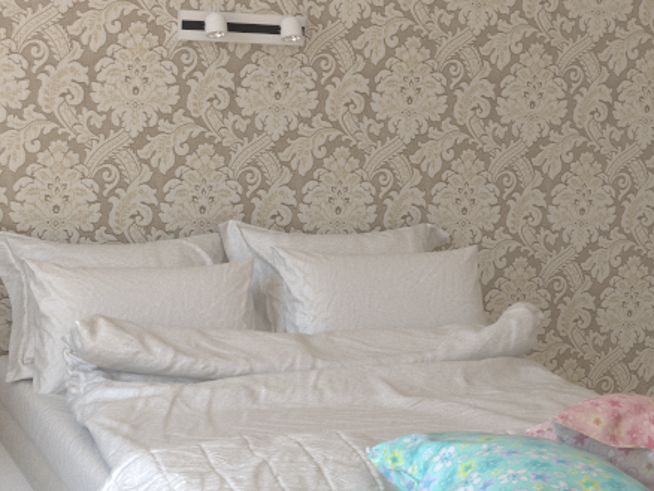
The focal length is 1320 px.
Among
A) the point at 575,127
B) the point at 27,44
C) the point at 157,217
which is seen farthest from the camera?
the point at 575,127

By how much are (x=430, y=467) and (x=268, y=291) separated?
4.29 ft

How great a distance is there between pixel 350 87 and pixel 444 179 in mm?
372

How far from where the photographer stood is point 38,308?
282cm

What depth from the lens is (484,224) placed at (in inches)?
142

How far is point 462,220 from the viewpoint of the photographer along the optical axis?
3.57 meters

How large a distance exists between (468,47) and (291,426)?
1398mm

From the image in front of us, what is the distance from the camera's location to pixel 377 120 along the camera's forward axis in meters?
3.42

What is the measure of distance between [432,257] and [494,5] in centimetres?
74

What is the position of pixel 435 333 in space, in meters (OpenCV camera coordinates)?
(0.24, 0.20, 3.03)

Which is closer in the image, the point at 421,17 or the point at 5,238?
the point at 5,238

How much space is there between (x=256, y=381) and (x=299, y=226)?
2.64 feet

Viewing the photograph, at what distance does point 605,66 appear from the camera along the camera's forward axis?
3691 millimetres

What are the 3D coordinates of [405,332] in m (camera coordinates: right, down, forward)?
(0.17, 0.19, 3.01)

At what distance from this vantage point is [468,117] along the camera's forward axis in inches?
139

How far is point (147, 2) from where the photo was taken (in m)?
3.11

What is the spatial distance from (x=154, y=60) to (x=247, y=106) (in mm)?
267

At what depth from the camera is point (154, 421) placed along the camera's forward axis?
8.01ft

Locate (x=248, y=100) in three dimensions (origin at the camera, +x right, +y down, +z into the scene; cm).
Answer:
(-19, -36, 326)

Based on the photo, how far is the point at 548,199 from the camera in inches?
145

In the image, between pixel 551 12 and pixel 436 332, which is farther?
pixel 551 12

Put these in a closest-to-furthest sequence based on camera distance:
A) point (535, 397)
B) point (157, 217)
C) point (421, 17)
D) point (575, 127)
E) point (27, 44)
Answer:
point (535, 397), point (27, 44), point (157, 217), point (421, 17), point (575, 127)
